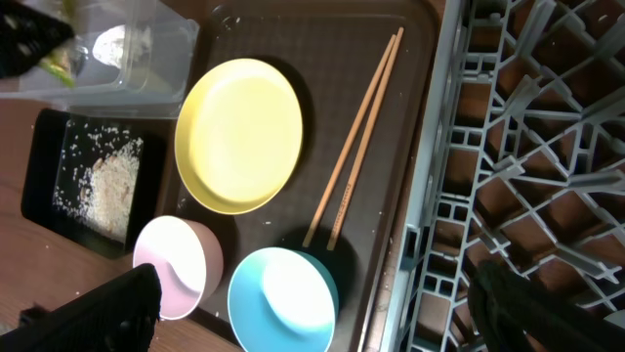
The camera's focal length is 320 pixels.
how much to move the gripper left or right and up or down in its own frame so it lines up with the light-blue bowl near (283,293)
0.030 meters left, then 0.195 meters down
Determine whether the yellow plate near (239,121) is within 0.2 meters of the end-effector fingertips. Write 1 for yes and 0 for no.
0
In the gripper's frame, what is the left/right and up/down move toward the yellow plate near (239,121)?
0.089 meters left, then 0.033 meters down
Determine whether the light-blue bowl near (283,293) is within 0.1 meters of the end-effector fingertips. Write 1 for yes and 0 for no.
0
